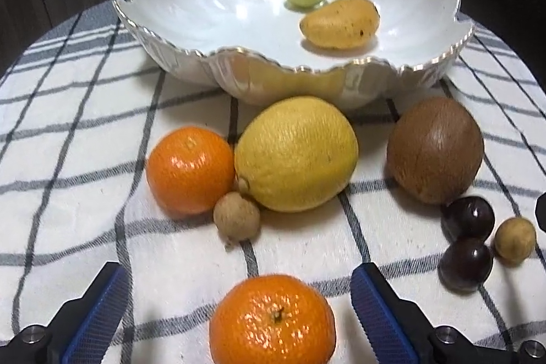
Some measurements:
compared to the lemon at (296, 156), the white scalloped bowl at (211, 17) is more to the left in this shot.
the depth move for the lemon to reach the white scalloped bowl at (211, 17), relative to the camera, is farther
To place the lemon at the kiwi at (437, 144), the robot would have to move it horizontally to the right in the image.
Vertical direction in the photo, the white scalloped bowl at (211, 17) to the kiwi: down.
Along the image's vertical axis, the lemon is displaced from the white scalloped bowl at (211, 17) in this direction: down.
the kiwi is the destination; in depth from the camera, the white scalloped bowl at (211, 17) goes closer
